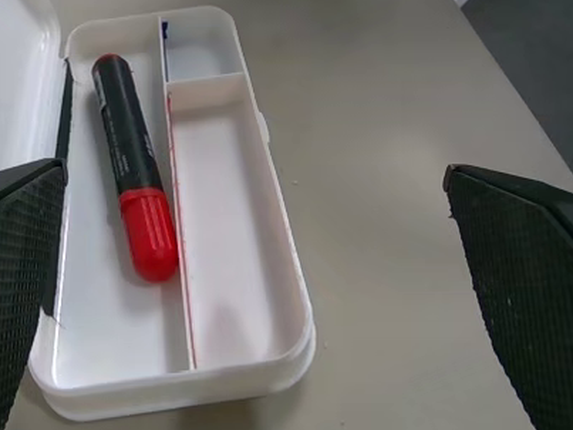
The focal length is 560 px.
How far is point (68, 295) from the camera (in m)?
0.19
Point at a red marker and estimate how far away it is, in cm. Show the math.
Position in the image: (142, 200)
Endpoints: (114, 172), (156, 162)
Size in the image = √((156 - 114)² + (172 - 162)²) = 43 px
Physical size ≈ 1.6 cm
Distance from the camera = focal length · physical size / size in the image = 560 · 1.6 / 43 = 20.8 cm
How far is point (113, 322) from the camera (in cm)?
18.3
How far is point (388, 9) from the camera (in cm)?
31.4
